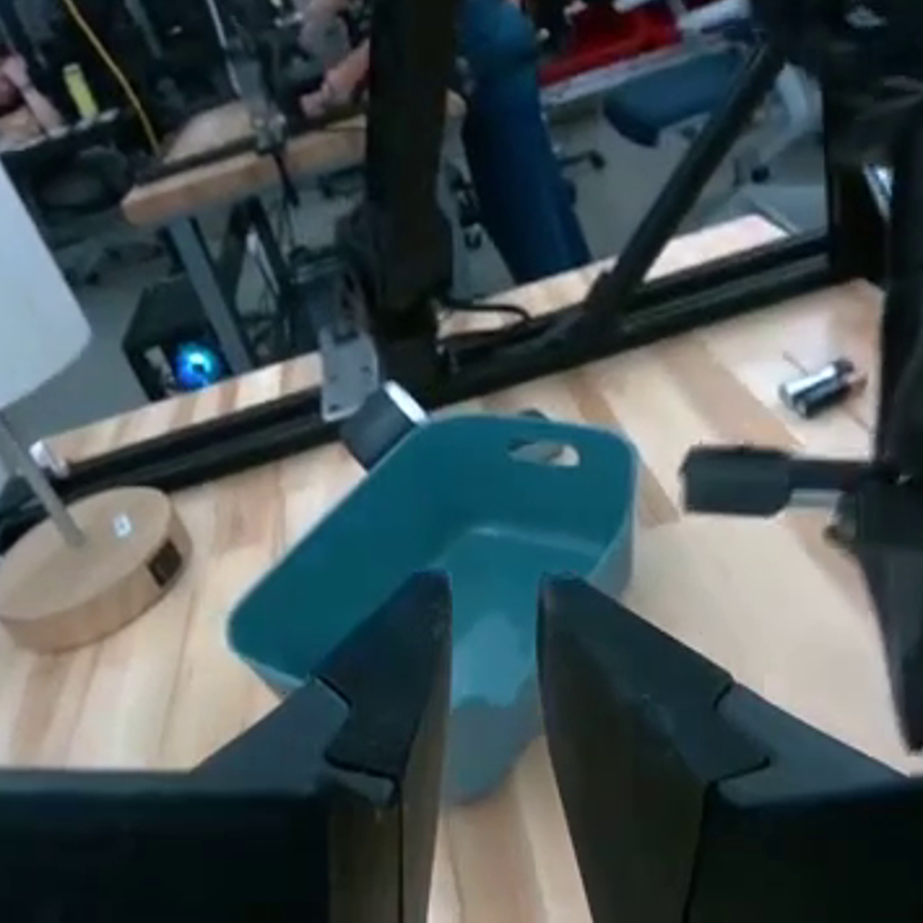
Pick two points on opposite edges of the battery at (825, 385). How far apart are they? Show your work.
True size ≈ 5.0 cm
Edge pixels: (785, 406), (854, 372)
Size in pixels = sqrt((854 - 785)^2 + (406 - 372)^2) = 77 px
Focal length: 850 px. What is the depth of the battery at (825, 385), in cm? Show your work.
Distance = focal length * true size / size in pixels = 850 * 5.0 / 77 = 55.2 cm
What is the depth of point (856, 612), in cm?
39.9
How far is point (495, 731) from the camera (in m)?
0.348
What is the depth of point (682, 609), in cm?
43.1
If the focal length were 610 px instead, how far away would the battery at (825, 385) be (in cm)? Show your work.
Distance = focal length * true size / size in pixels = 610 * 5.0 / 77 = 39.6 cm
